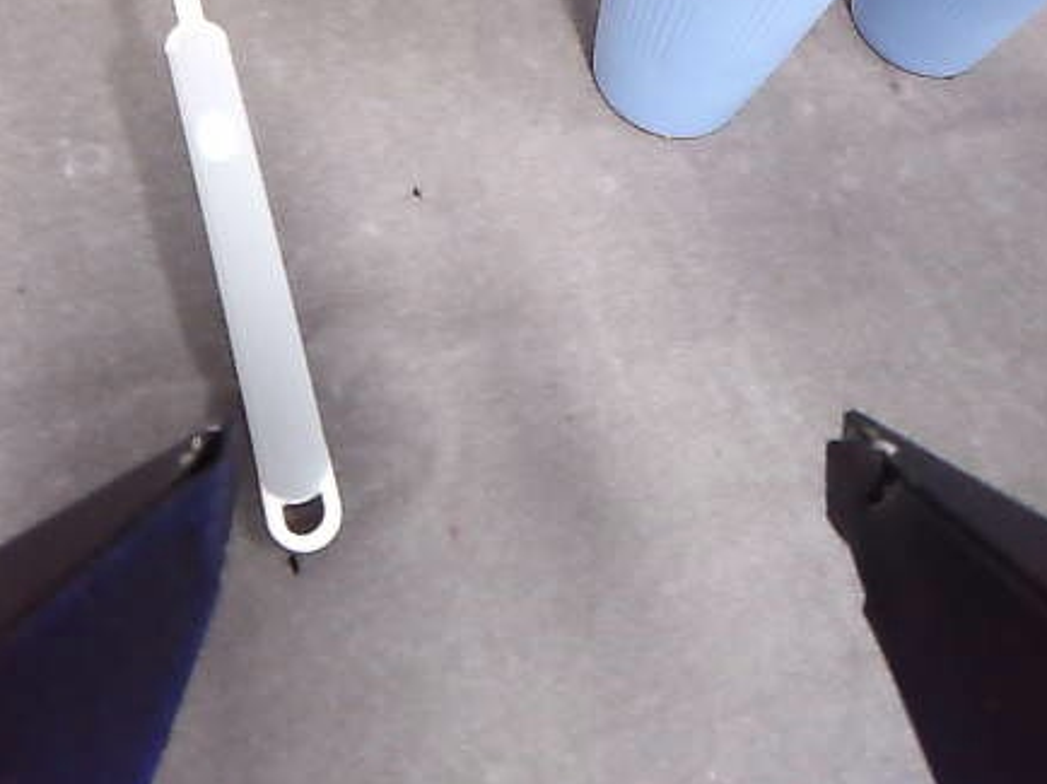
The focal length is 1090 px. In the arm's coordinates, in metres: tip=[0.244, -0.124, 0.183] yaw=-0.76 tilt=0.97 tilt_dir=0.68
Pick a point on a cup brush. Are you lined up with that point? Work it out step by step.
Cup brush: at (232, 208)
Spot straight below the gripper: (410, 725)
Gap right in the image ~ -0.060 m
Gap up in the image ~ 0.130 m
Image right, in the arm's axes = (cos(yaw), sin(yaw)) = (cos(-0.76), sin(-0.76)) = (0.725, -0.689)
Image up, in the arm's axes = (-sin(yaw), cos(yaw)) = (0.689, 0.725)
Move = gap right * image right + gap up * image up = -0.060 * (0.725, -0.689) + 0.130 * (0.689, 0.725) = (0.046, 0.136) m
Target = tip + move = (0.244, -0.124) + (0.046, 0.136) = (0.290, 0.012) m
Distance to move = sqrt(0.046**2 + 0.136**2) = 0.144 m
Lined up (within 0.02 m)? 0.144 >= 0.02, so no
